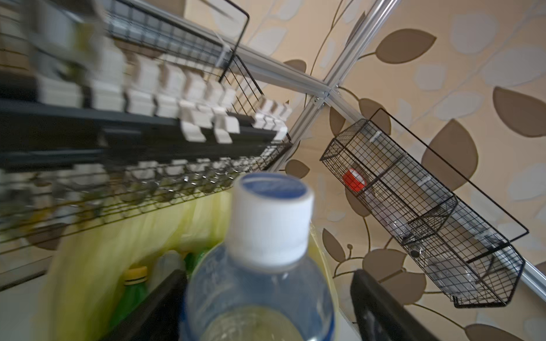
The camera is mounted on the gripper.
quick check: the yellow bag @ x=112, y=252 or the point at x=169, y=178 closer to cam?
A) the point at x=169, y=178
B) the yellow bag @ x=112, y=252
A) the point at x=169, y=178

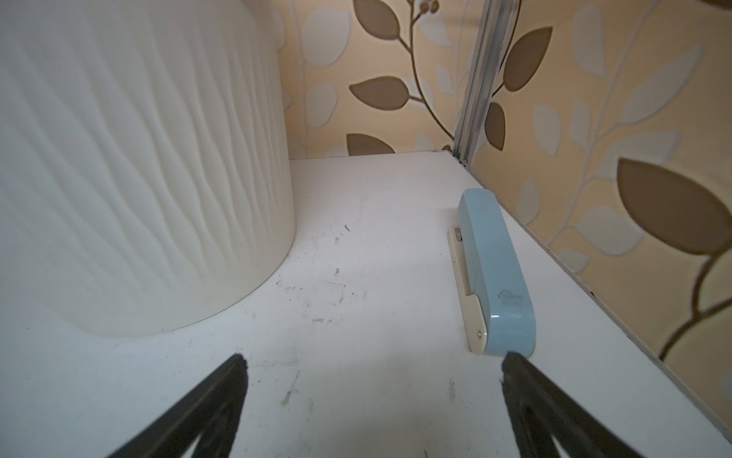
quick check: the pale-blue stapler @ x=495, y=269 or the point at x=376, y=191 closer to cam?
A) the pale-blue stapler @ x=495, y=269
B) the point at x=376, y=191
A) the pale-blue stapler @ x=495, y=269

